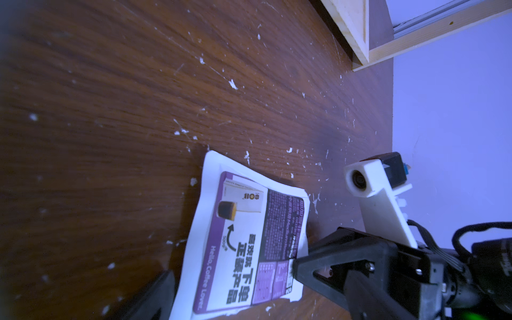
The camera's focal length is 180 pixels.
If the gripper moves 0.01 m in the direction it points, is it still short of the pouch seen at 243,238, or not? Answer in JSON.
{"answer": true}
